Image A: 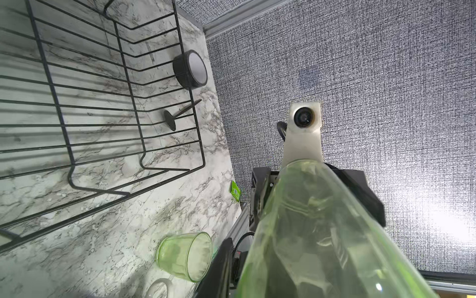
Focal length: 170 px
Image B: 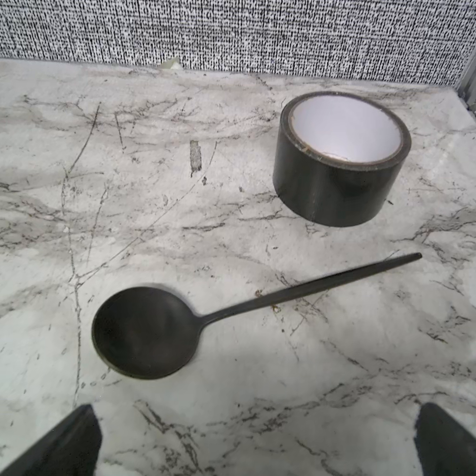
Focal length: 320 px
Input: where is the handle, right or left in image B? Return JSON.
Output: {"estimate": "right"}
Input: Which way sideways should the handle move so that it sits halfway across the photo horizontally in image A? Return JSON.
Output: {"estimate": "right"}
